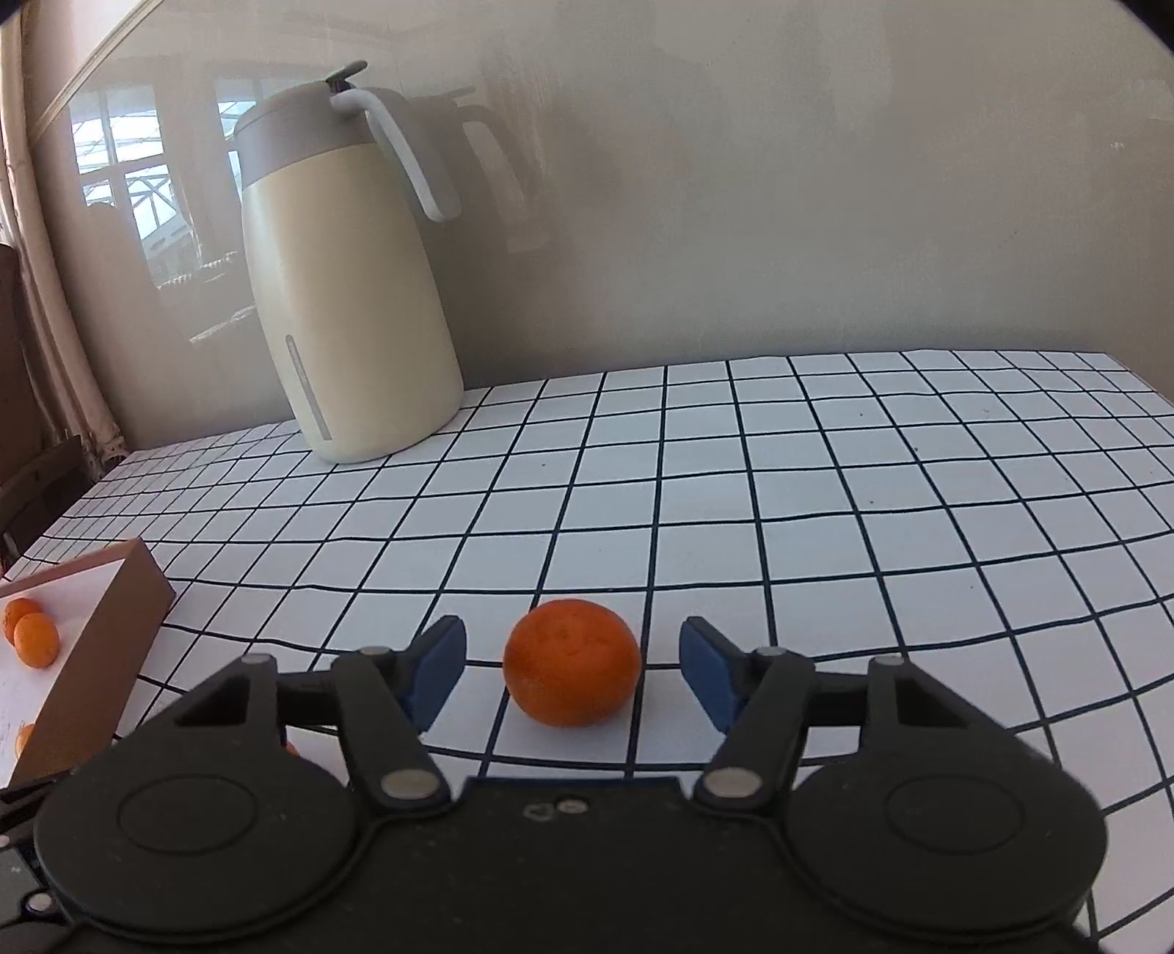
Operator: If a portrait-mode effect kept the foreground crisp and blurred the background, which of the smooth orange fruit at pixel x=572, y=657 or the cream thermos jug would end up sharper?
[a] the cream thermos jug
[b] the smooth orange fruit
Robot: b
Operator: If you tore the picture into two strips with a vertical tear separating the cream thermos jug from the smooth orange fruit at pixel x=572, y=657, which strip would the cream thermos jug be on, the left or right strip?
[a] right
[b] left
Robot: b
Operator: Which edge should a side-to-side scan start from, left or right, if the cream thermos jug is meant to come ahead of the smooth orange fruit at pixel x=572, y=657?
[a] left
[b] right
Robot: a
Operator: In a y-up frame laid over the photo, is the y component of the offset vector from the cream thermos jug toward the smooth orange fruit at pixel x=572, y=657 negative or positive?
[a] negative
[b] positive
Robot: a
